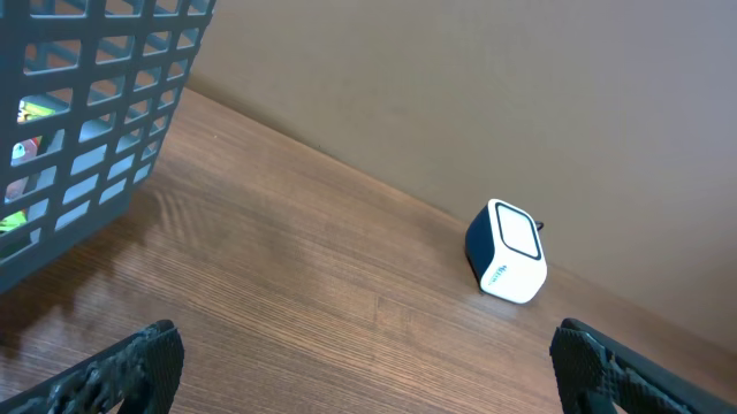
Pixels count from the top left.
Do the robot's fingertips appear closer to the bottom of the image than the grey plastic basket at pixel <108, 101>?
Yes.

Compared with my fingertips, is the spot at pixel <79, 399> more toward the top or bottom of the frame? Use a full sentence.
The spot at pixel <79, 399> is closer to the bottom edge than the fingertips.

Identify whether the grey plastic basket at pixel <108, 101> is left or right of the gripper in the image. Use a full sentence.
The grey plastic basket at pixel <108, 101> lies to the gripper's left.

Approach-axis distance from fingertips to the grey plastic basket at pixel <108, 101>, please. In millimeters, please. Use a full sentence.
Counting only the direction the gripper points, the grey plastic basket at pixel <108, 101> is ahead of the jaw tips by 134 mm.

